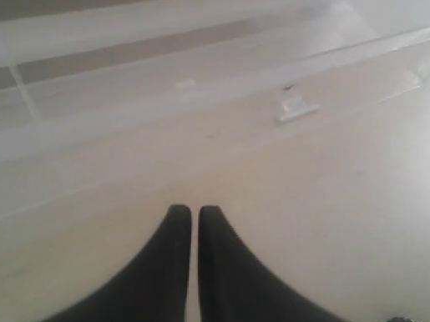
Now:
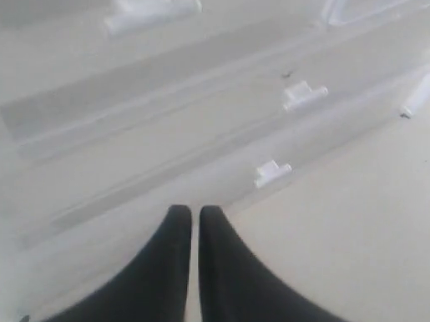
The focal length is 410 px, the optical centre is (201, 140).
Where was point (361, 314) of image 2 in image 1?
[251, 223]
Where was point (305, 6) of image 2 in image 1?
out of view
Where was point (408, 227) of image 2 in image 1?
[301, 161]
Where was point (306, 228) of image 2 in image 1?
[214, 153]
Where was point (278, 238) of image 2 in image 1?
[189, 158]
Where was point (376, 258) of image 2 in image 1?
[270, 182]
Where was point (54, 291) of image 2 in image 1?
out of view
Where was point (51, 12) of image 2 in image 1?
out of view
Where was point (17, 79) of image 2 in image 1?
out of view
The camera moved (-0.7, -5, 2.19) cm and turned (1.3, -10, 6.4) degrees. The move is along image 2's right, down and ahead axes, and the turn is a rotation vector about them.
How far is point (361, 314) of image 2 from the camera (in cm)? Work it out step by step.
In image 1: (251, 223)
Lens distortion: small
Without the rotation = (251, 223) rotated by (-1.3, 10, -6.4) degrees = (336, 226)
Disparity in y = 226 - 314 = -88 px
Pixels from centre = 226 - 140 = 86 px
Depth = (focal length * move down - pixels from centre * move ahead) / disparity = (410 * (-5) - 86 * 2.19) / (-88) = (-2050 - 188.34) / (-88) = -2238.34 / (-88) = 25.4 cm
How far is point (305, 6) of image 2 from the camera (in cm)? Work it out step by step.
In image 1: out of view, so can't triangulate
Estimated depth: about 18.2 cm
